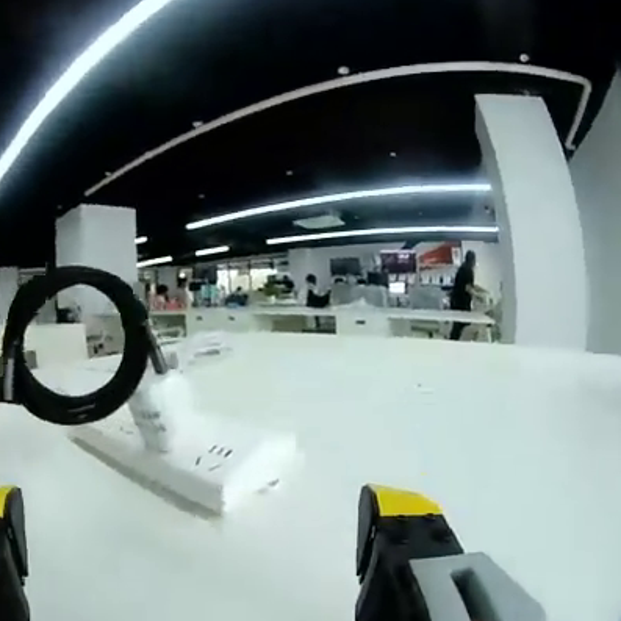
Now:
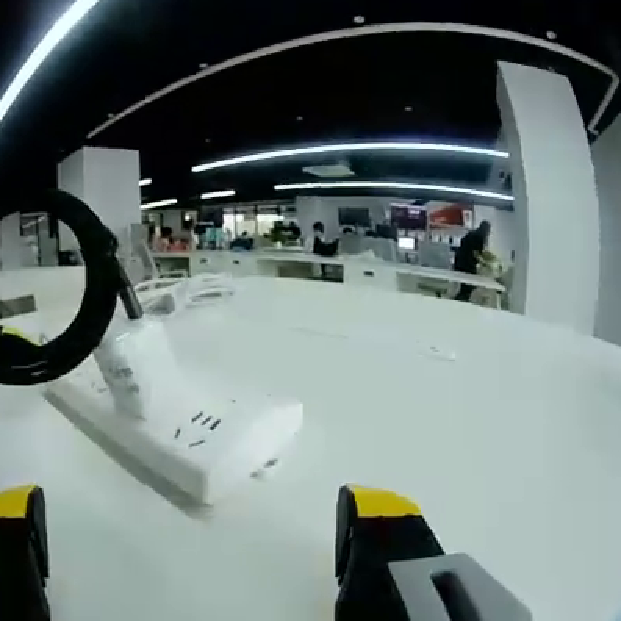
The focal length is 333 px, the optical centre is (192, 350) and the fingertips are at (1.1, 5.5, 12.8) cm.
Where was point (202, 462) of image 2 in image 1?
[218, 482]
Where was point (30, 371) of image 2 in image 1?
[77, 414]
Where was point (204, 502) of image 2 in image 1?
[218, 515]
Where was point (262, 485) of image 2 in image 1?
[265, 500]
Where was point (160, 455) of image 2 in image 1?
[182, 480]
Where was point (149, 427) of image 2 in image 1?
[173, 459]
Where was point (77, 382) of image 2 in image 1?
[104, 427]
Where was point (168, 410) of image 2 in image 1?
[189, 445]
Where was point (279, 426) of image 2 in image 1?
[279, 451]
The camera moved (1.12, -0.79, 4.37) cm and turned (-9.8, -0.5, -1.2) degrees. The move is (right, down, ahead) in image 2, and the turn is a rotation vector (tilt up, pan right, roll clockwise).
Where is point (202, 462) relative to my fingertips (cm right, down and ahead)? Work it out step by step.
Same point in image 1: (218, 482)
Lens distortion: too large to triangulate
Depth by eye ≈ 14.5 cm
Right of the camera ≈ 0.5 cm
Down from the camera ≈ 5.1 cm
From the fingertips = (right, down, depth) − fingertips = (0.5, 5.1, 14.5) − (1.1, 5.5, 12.8) = (-0.6, -0.4, 1.7) cm
If I closed now, would that point be between the fingertips? no
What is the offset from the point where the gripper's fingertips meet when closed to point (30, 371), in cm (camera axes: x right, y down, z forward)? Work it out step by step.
Same point in image 1: (77, 414)
Lens distortion: too large to triangulate
Depth by eye ≈ 15.3 cm
Right of the camera ≈ -8.1 cm
Down from the camera ≈ 1.1 cm
From the fingertips = (right, down, depth) − fingertips = (-8.1, 1.1, 15.3) − (1.1, 5.5, 12.8) = (-9.2, -4.4, 2.5) cm
If I closed now, would that point be between the fingertips? no
